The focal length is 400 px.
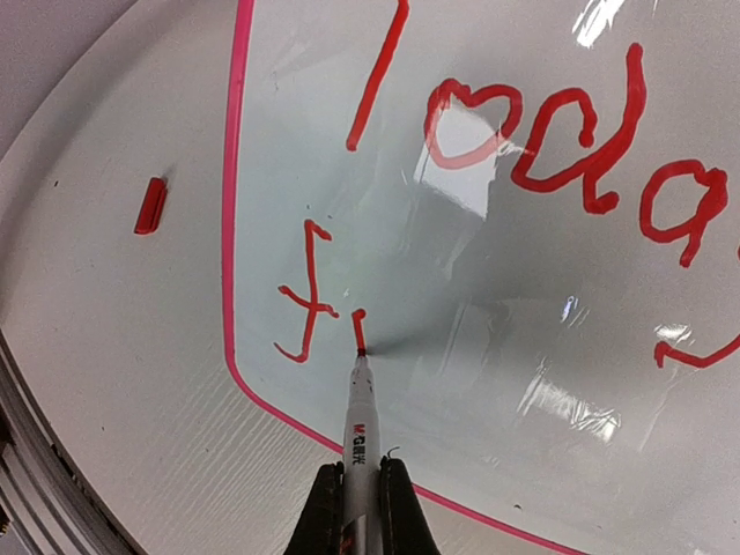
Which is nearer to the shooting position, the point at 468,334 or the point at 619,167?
the point at 619,167

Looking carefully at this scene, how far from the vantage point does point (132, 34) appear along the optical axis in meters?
0.325

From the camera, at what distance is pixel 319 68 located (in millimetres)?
107

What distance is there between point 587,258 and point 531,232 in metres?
0.018

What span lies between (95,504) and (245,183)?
0.275 m

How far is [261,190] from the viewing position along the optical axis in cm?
13.7

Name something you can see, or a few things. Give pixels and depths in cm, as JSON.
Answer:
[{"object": "marker", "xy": [361, 405], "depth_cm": 11.7}]

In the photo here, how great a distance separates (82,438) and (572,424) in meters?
0.316

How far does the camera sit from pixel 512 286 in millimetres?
112

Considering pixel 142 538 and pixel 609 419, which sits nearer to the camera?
pixel 609 419

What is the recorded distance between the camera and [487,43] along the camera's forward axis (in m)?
0.084

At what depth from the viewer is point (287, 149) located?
12.5 centimetres

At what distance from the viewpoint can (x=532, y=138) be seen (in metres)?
0.091

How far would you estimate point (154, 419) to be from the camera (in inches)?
9.02

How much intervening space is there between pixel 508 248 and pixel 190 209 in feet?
0.740

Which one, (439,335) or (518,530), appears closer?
(439,335)

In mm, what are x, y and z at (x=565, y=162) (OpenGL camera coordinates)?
(52, 29, -89)

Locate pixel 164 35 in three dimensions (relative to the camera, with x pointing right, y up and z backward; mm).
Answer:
(-199, 243, -314)
